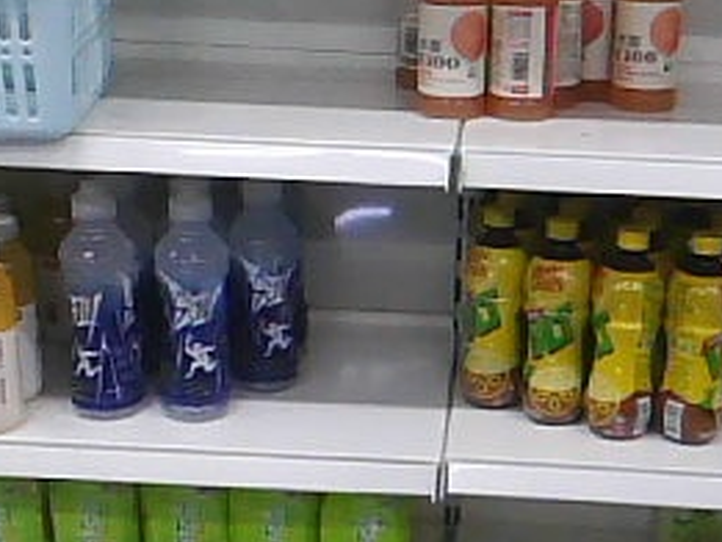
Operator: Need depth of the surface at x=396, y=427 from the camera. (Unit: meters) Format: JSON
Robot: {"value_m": 1.33}
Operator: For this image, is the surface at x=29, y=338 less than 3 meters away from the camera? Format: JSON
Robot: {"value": true}
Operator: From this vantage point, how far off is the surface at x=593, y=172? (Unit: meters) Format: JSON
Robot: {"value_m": 1.15}
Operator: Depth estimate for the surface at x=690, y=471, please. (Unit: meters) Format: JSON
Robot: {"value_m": 1.24}
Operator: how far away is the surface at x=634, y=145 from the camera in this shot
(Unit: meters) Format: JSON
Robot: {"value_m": 1.18}
